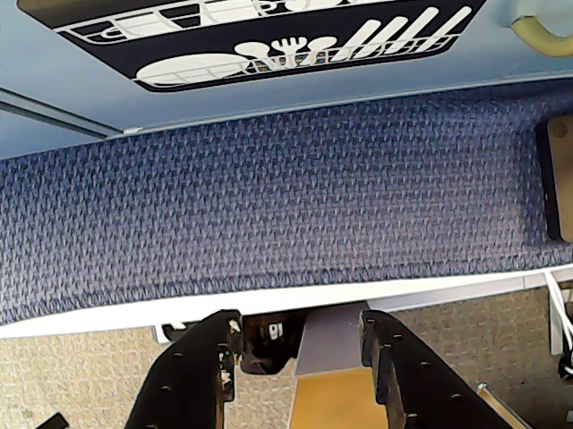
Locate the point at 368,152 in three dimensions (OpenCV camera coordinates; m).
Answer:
(0.031, -0.031, 0.305)

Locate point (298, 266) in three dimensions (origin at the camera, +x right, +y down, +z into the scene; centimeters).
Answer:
(-0.5, 2.9, 31.2)

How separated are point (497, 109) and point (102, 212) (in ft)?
0.709

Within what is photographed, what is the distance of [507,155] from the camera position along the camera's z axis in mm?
303

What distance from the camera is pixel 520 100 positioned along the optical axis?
0.300 meters

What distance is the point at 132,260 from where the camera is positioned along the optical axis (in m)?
0.313

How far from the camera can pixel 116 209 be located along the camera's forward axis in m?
0.310

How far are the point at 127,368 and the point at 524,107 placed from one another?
37.39 inches

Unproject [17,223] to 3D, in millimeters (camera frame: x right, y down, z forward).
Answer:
(-160, 7, 313)

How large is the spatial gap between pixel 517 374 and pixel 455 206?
34.49 inches

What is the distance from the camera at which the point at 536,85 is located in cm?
29.9

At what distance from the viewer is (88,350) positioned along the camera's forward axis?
106.1cm

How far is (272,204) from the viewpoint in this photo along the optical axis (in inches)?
12.15

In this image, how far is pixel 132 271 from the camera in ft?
1.030

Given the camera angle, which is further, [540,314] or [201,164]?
[540,314]

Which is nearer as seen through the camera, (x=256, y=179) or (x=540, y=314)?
(x=256, y=179)

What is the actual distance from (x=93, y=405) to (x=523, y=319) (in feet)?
2.696

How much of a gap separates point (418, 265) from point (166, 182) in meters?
0.141

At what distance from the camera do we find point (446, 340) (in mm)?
1053

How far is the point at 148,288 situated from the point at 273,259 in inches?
2.77

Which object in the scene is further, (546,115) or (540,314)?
(540,314)
